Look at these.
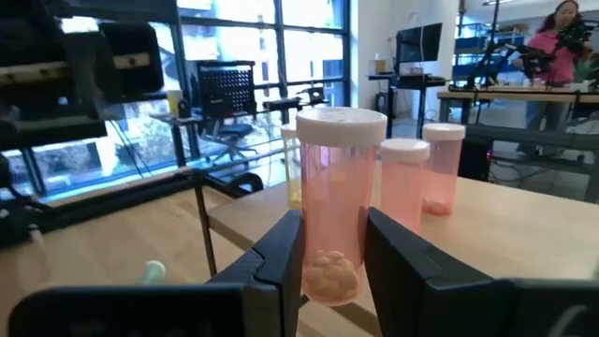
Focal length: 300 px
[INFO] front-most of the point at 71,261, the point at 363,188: the point at 363,188
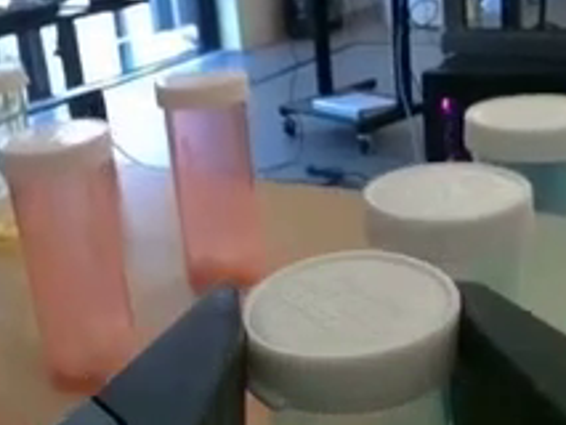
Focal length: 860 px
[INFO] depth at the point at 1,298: 27 cm
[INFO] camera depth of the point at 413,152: 338 cm
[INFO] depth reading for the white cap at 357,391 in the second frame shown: 9 cm
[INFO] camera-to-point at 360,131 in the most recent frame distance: 352 cm
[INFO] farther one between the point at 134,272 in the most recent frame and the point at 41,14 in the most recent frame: the point at 41,14 in the most recent frame
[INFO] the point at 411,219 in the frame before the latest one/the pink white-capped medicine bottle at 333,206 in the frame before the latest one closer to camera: the pink white-capped medicine bottle at 333,206 in the frame before the latest one
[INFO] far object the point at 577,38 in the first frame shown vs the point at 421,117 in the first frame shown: the point at 421,117 in the first frame shown
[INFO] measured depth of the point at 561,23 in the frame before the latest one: 254 cm
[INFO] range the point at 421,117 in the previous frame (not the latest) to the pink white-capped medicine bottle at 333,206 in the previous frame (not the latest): 346 cm
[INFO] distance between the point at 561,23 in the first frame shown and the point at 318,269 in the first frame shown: 349 cm
